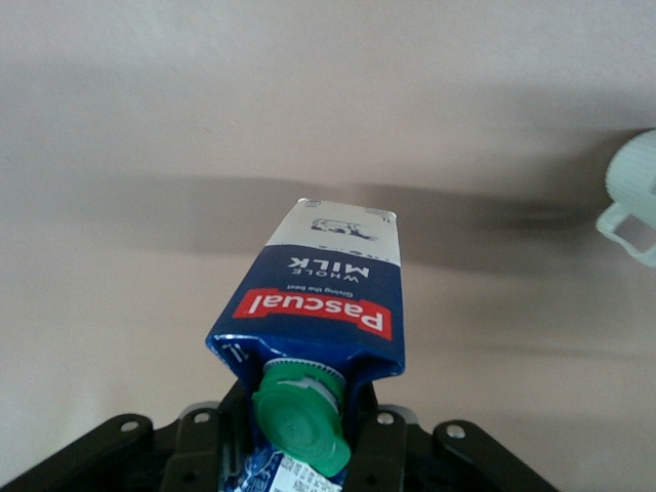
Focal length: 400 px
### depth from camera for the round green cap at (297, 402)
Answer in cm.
About 11.9 centimetres.

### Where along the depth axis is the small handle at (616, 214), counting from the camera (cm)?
About 36.1 centimetres.

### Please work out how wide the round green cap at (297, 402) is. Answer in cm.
About 2.9 centimetres.

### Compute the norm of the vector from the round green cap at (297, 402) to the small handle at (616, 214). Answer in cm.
About 37.2 centimetres.

